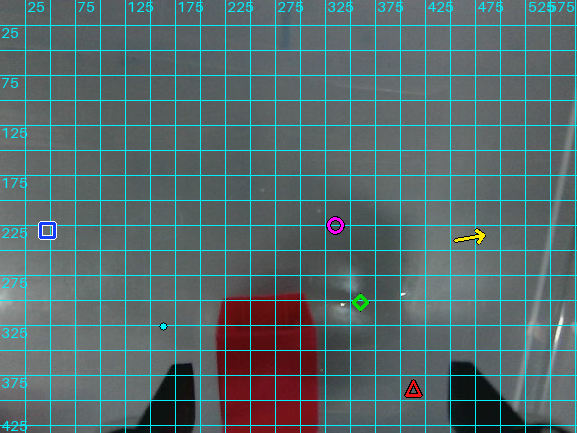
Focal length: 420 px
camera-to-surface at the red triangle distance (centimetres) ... 18
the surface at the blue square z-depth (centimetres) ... 15
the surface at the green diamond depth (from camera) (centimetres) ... 17
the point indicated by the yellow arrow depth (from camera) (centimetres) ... 17
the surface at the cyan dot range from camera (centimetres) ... 16
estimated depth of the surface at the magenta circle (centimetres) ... 16
